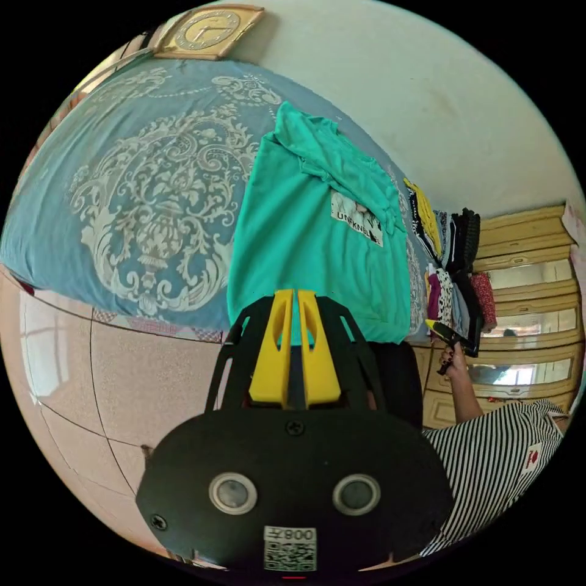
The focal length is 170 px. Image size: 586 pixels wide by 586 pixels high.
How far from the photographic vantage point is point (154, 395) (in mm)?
517

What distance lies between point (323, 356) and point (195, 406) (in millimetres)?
848

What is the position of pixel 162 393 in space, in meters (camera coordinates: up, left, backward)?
(-0.419, 0.575, -0.539)

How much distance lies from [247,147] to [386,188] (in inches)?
22.33

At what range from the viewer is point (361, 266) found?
400 mm

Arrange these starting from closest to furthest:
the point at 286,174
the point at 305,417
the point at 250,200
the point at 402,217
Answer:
the point at 305,417 < the point at 250,200 < the point at 286,174 < the point at 402,217

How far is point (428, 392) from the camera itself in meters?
1.095

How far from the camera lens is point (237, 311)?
0.231 metres

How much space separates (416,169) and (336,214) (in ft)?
3.223

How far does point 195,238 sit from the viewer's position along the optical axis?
0.212 metres

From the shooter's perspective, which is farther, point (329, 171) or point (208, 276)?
point (329, 171)

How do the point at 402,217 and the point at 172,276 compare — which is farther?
the point at 402,217

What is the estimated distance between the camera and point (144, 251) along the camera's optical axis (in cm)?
17.0

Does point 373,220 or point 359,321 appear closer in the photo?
point 359,321

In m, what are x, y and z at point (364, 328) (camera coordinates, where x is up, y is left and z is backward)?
(-0.077, -0.173, -0.395)

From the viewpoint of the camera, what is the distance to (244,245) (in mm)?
241

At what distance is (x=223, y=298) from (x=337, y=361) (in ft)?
0.646

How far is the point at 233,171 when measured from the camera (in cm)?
25.0

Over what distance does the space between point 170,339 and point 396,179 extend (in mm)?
1334

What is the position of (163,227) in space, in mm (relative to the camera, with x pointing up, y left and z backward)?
(99, 186, -187)

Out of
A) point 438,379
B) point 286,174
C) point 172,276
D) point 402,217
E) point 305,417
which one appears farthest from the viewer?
point 438,379

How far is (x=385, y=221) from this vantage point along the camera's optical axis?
0.493m

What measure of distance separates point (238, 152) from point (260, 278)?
264 millimetres
